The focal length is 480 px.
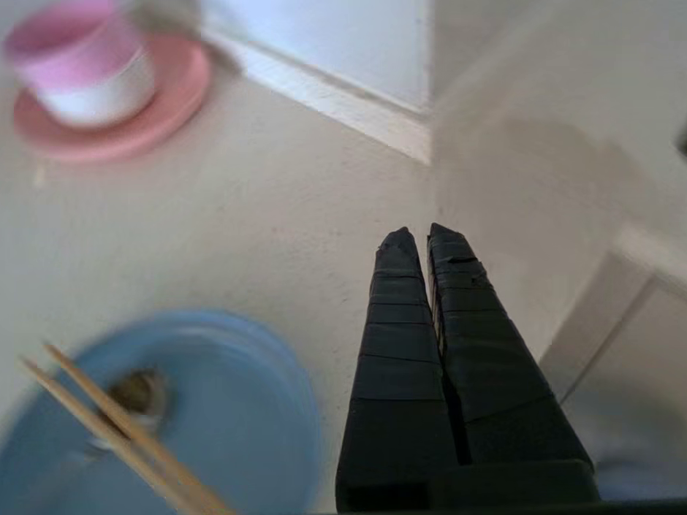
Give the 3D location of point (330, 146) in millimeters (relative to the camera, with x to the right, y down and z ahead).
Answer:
(-12, -106, 461)

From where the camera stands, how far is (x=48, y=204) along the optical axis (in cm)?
46.7

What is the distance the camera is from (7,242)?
1.456 feet

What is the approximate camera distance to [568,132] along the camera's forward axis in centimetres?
45.7

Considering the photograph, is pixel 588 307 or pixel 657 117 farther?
pixel 657 117

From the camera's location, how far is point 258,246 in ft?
1.31

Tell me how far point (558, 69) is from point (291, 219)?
358 mm

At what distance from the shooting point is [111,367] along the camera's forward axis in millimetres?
330

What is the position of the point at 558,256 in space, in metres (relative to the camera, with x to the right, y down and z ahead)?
(0.171, -0.001, 0.366)

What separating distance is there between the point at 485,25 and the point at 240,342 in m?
0.31

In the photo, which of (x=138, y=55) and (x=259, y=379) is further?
(x=138, y=55)

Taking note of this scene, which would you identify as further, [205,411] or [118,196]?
[118,196]

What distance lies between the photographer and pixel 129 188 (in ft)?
1.52

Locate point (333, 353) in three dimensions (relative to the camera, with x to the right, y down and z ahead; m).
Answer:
(-0.007, 0.067, 0.331)

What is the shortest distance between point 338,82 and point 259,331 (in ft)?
0.83

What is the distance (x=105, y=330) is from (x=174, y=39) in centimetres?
38.1

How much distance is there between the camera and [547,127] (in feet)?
1.51

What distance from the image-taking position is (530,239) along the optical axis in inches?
14.87

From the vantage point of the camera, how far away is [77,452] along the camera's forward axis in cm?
31.6

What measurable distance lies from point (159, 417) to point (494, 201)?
0.30m

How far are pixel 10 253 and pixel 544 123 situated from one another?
19.89 inches
